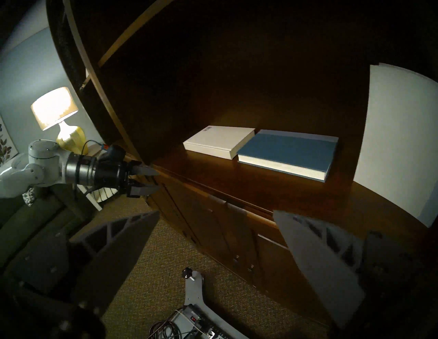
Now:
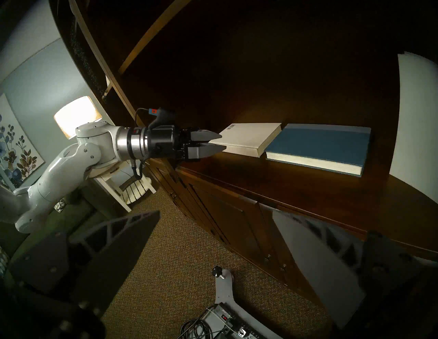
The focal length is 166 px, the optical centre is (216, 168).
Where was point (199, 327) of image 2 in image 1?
[168, 328]
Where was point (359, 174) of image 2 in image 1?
[323, 179]
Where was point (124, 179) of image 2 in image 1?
hidden
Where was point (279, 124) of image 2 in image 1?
[253, 129]
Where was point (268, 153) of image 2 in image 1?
[240, 156]
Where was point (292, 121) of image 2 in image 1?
[265, 127]
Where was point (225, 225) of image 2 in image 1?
[196, 225]
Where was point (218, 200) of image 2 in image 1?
[190, 200]
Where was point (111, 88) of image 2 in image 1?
[90, 80]
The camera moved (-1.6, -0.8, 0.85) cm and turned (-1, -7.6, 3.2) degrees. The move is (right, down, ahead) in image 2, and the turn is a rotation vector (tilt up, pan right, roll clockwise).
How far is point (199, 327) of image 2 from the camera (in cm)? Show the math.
In image 1: (168, 328)
Lens distortion: too large to triangulate
Depth by eye ≈ 71.8 cm
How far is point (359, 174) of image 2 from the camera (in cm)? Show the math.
In image 1: (323, 179)
Lens distortion: too large to triangulate
Depth by eye ≈ 30.7 cm
